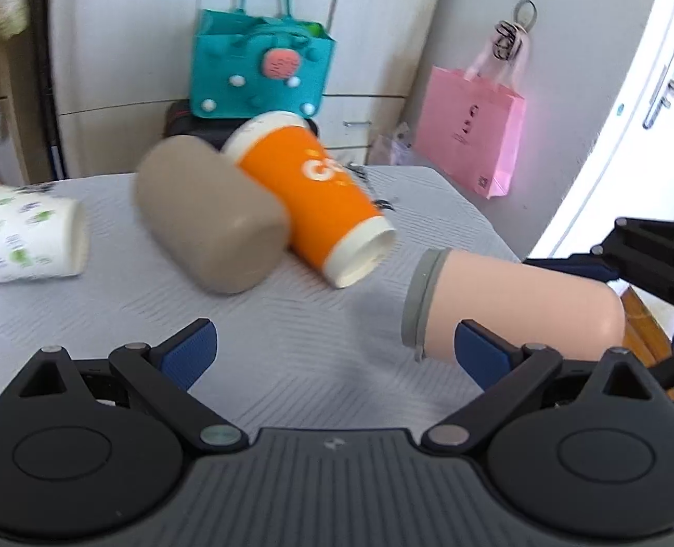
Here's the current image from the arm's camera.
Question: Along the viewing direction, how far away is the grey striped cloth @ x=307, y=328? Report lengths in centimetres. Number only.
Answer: 25.9

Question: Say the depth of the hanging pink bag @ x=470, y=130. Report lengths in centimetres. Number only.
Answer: 86.9

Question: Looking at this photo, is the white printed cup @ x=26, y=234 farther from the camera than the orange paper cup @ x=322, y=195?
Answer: nope

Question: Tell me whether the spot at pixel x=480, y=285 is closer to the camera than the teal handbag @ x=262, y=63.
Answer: yep

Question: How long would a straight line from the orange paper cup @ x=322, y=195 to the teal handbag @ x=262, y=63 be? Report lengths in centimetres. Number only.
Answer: 54.6

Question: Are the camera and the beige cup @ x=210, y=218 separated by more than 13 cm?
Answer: yep

